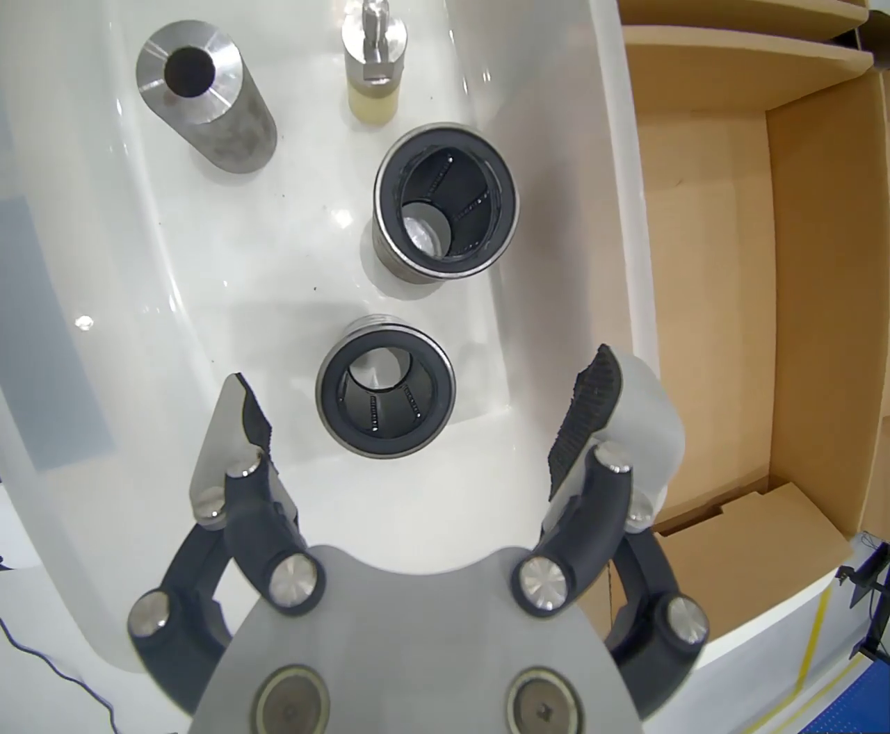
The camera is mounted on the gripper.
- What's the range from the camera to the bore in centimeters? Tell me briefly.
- Around 11.3 cm.
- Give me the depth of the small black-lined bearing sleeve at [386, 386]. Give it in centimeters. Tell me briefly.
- Approximately 19.5 cm.
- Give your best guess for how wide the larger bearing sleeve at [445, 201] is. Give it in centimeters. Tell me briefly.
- 5.0 cm or so.
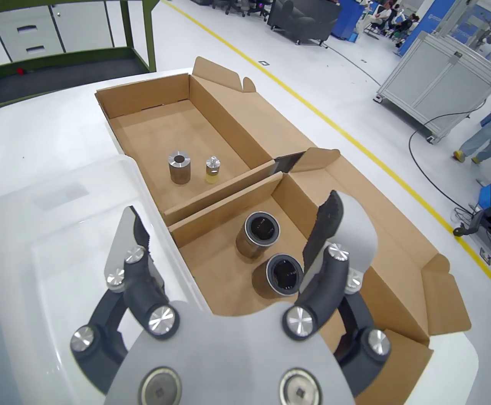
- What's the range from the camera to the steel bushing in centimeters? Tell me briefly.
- Around 31.4 cm.
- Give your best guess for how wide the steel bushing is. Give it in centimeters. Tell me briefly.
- 3.5 cm or so.
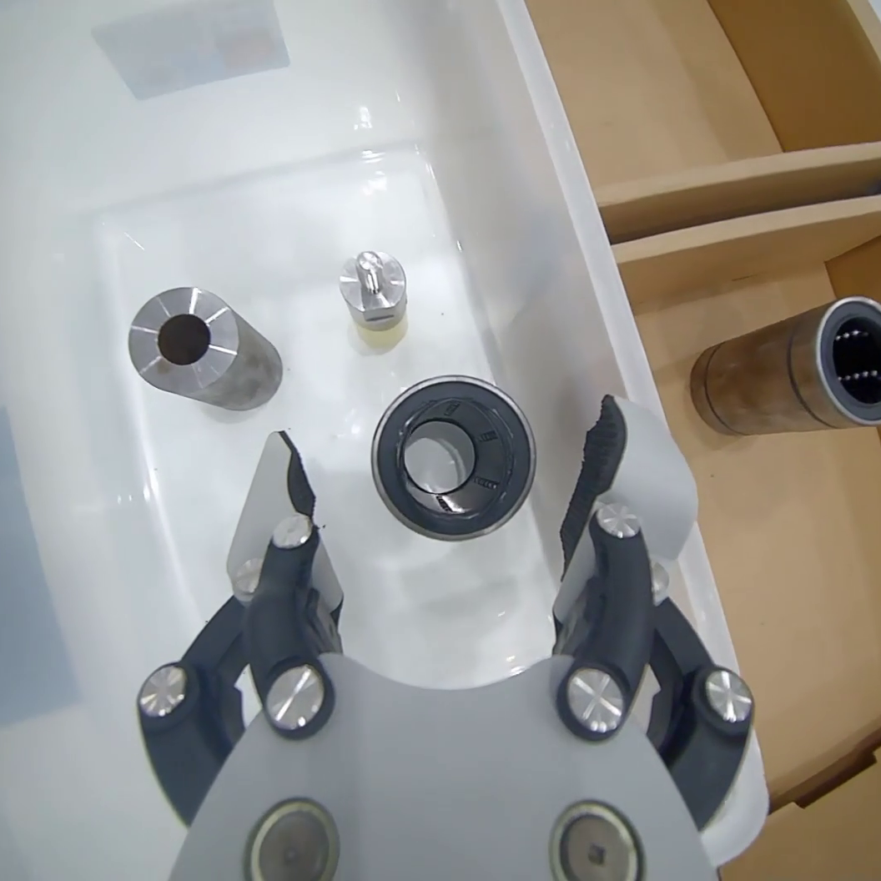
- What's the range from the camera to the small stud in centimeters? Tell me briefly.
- Around 14.9 cm.
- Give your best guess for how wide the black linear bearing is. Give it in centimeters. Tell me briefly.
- 5.0 cm or so.
